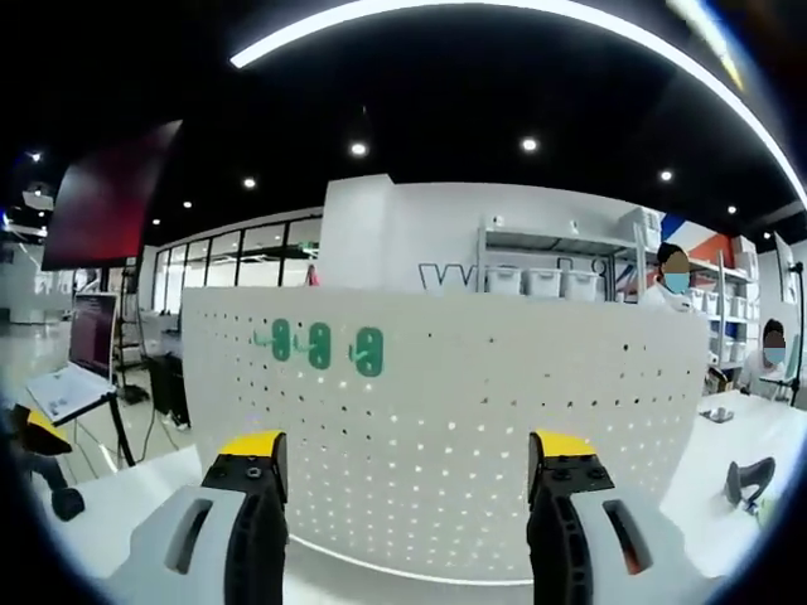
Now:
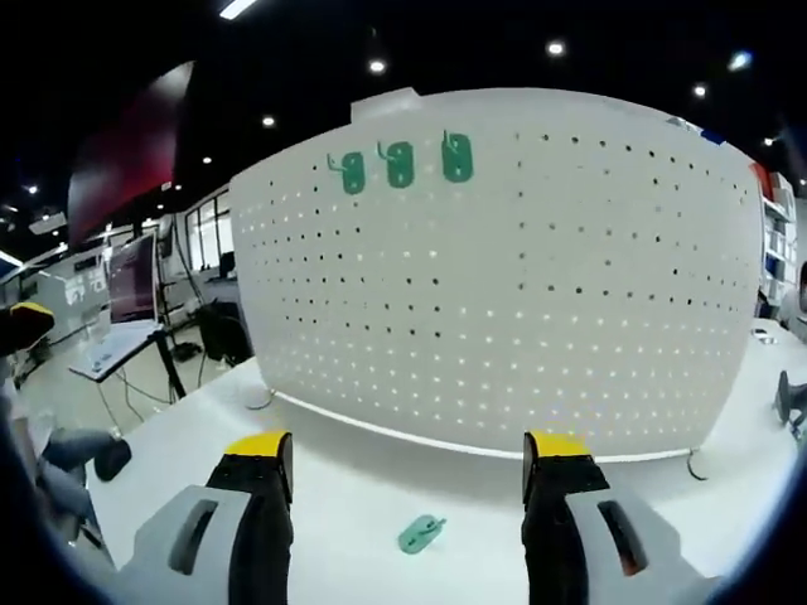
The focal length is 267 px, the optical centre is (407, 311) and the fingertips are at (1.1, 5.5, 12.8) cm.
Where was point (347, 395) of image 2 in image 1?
[301, 511]
